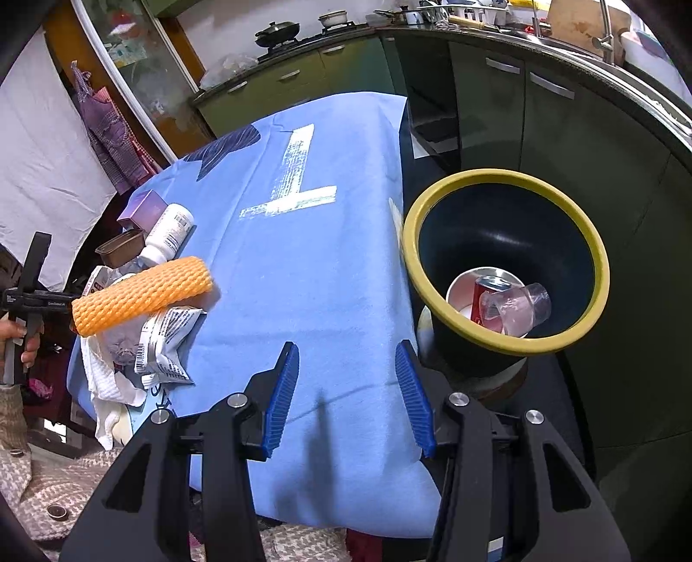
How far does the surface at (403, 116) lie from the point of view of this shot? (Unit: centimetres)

approximately 41.4 centimetres

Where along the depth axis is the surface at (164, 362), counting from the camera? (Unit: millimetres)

approximately 170 millimetres

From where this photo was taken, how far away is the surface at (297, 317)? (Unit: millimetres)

approximately 193 millimetres

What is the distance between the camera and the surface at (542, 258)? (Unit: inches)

approximately 11.4 inches

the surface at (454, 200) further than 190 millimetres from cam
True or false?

true

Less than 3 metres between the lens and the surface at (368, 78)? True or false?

true

